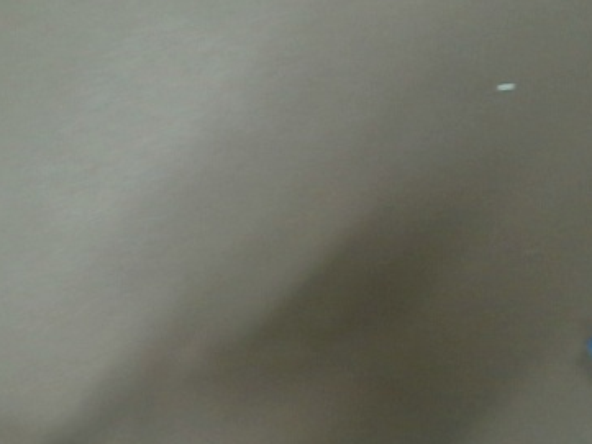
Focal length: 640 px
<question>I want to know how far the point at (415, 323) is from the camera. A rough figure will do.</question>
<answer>26 centimeters.</answer>
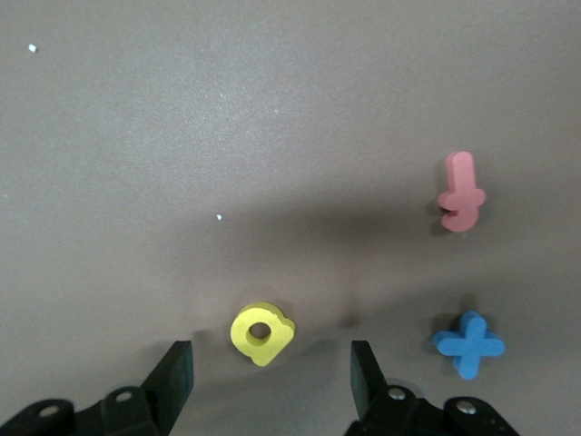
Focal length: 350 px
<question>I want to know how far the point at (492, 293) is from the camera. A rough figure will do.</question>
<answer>16 centimeters.</answer>
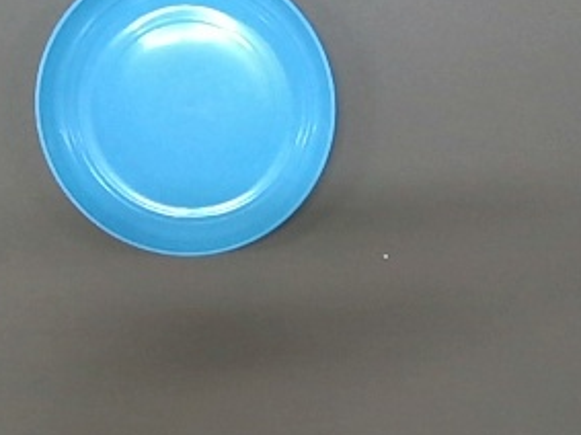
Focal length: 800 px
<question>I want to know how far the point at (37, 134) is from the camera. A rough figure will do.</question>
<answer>55 centimeters.</answer>
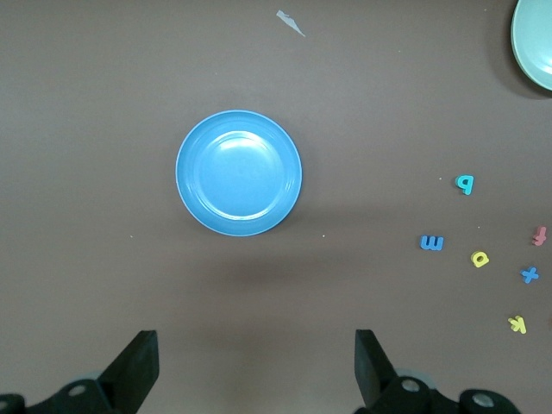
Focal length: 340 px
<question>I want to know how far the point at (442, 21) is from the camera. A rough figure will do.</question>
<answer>50 centimeters.</answer>
